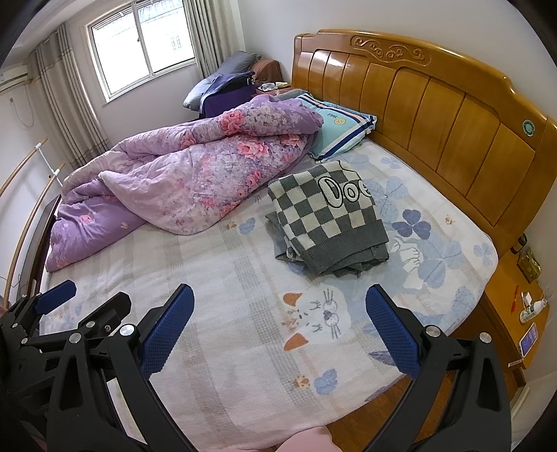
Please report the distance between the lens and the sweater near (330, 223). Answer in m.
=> 0.60 m.
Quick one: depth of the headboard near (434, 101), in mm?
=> 563 mm, roughly.
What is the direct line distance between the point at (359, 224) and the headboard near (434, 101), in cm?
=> That's roughly 62 cm.
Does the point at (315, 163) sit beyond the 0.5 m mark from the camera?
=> yes
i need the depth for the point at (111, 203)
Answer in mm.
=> Roughly 808 mm.
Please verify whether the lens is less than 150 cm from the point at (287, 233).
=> yes
